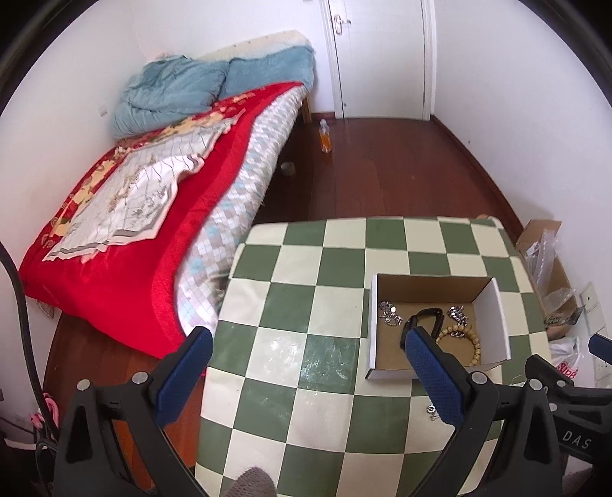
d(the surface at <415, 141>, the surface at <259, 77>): 1.247 m
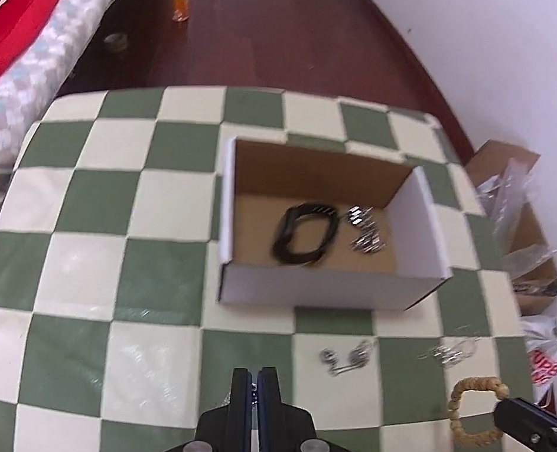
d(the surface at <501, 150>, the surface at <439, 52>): 0.719 m
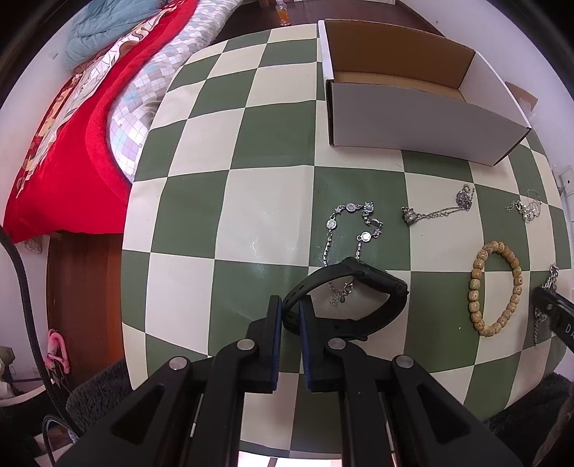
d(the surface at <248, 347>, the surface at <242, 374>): 0.011 m
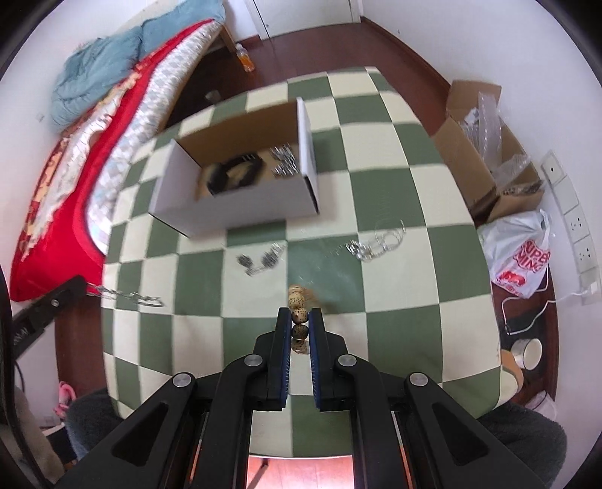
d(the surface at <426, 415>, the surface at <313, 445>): 0.190 m
